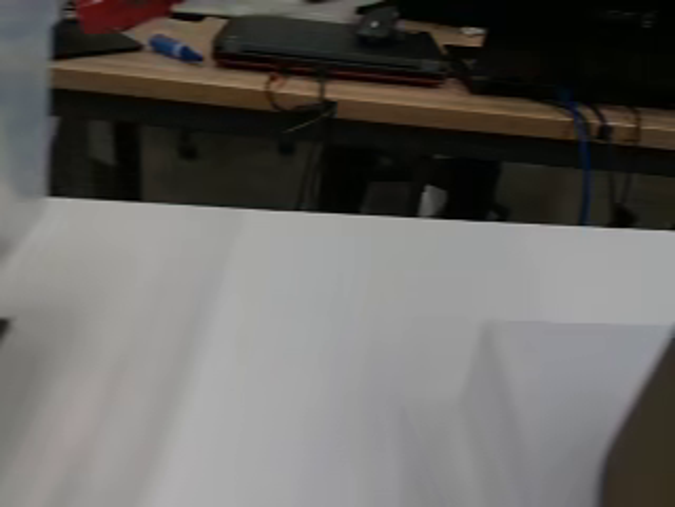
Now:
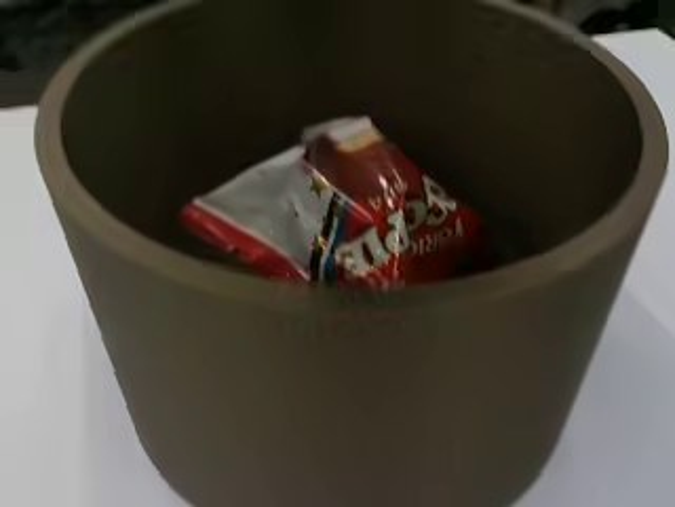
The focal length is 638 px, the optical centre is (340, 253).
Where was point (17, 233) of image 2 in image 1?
[351, 342]
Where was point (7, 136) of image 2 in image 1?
[320, 237]
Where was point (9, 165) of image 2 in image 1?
[328, 268]
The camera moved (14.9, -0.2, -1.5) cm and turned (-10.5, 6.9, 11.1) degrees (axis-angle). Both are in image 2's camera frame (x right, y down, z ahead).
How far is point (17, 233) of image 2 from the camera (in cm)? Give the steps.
Same point in image 1: (351, 342)
Lens distortion: small
Without the rotation = (351, 342) rotated by (10.5, -6.9, -11.1) degrees = (280, 229)
Parallax in x = 280 - 17 = 263 px
Pixels from centre = 280 - 340 = -60 px
Depth = (focal length * move right - pixels from centre * move ahead) / parallax = (638 * 14.9 - (-60) * (-1.5)) / 263 = (9506.2 - 90) / 263 = 9416.2 / 263 = 35.8 cm
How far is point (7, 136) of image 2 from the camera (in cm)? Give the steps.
Same point in image 1: (320, 237)
Lens distortion: small
Without the rotation = (320, 237) rotated by (10.5, -6.9, -11.1) degrees = (227, 130)
Parallax in x = 227 - 7 = 220 px
Pixels from centre = 227 - 340 = -113 px
Depth = (focal length * move right - pixels from centre * move ahead) / parallax = (638 * 14.9 - (-113) * (-1.5)) / 220 = (9506.2 - 169.5) / 220 = 9336.7 / 220 = 42.4 cm
